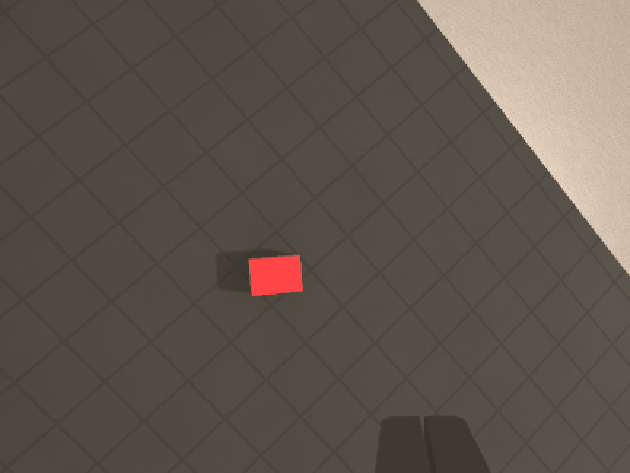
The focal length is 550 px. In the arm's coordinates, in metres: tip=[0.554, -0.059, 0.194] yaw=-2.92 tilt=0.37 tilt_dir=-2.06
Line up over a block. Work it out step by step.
Block: pixel (274, 275)
Going straight down, the gripper lands at: (271, 275)
Error right in the picture ≈ 0.002 m
Error up in the picture ≈ 0.000 m
Picture right, in the arm's axes = (cos(yaw), sin(yaw)) = (cos(-2.92), sin(-2.92)) = (-0.976, -0.220)
Picture up, in the arm's axes = (-sin(yaw), cos(yaw)) = (0.220, -0.976)
Move = error right × picture right + error up × picture up = 0.002 × (-0.976, -0.220) + 0.000 × (0.220, -0.976) = (-0.002, 0.000) m
New position = tip + move = (0.554, -0.059) + (-0.002, 0.000) = (0.552, -0.059) m
Distance to move = √((-0.002)² + 0.000²) = 0.002 m
Already lined up (within 0.02 m)? 0.002 < 0.02, so yes
